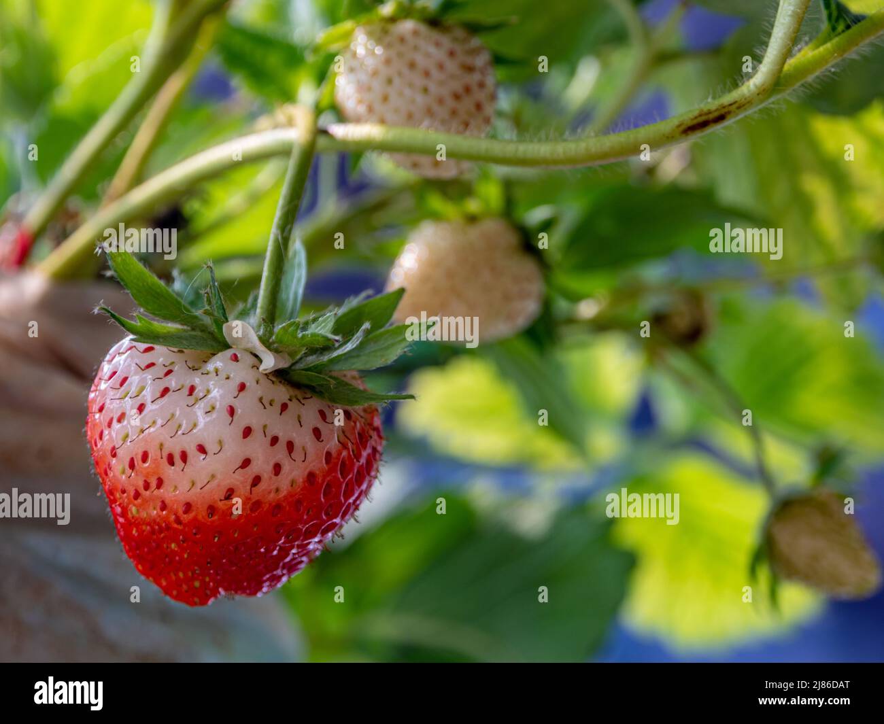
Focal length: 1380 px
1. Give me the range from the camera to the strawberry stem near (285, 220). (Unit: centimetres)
~16.8 centimetres.
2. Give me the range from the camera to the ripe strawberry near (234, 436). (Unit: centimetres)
~16.9 centimetres.
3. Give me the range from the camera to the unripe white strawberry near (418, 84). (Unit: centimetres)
~19.4 centimetres.
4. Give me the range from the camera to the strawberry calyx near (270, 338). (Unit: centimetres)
~16.9 centimetres.
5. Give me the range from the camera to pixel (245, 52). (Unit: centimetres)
~24.3 centimetres.
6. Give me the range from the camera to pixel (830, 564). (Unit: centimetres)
~23.1 centimetres.
